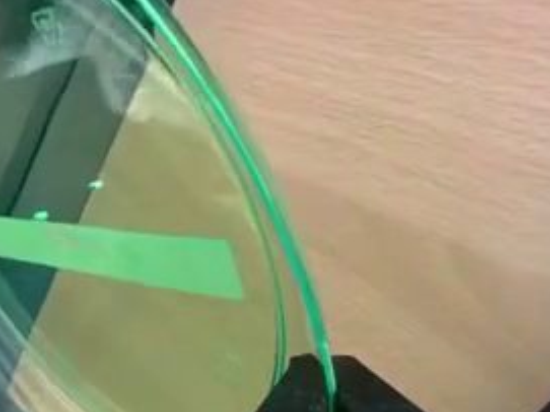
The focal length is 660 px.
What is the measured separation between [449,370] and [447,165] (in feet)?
0.162

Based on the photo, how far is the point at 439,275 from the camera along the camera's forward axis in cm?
15.7

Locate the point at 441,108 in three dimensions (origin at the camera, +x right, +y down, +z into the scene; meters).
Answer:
(0.042, -0.024, 0.168)

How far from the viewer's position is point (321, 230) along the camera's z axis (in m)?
0.178

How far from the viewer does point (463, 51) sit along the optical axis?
0.168m

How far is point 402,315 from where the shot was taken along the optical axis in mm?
159

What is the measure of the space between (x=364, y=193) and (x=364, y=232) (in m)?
0.010

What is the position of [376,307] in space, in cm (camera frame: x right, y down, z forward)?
(2.5, 2.6, 16.4)

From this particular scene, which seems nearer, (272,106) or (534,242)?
(534,242)

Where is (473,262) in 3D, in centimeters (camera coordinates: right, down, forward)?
(4.6, 1.3, 15.3)

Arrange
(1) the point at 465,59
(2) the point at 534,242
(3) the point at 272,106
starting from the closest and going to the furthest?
(2) the point at 534,242, (1) the point at 465,59, (3) the point at 272,106

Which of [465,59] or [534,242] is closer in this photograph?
[534,242]

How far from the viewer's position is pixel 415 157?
0.552ft

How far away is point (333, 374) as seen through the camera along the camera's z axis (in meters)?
0.096

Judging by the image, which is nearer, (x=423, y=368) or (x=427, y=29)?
(x=423, y=368)

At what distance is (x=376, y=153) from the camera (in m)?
0.175

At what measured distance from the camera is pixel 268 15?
209mm

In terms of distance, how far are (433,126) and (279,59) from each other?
5.7 centimetres

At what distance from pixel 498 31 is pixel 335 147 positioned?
0.162 ft

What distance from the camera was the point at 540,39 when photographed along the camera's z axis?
0.158 m

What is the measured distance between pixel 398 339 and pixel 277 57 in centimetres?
9.3

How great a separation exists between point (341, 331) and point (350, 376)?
7.3 centimetres

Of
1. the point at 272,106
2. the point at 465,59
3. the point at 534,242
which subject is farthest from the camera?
the point at 272,106
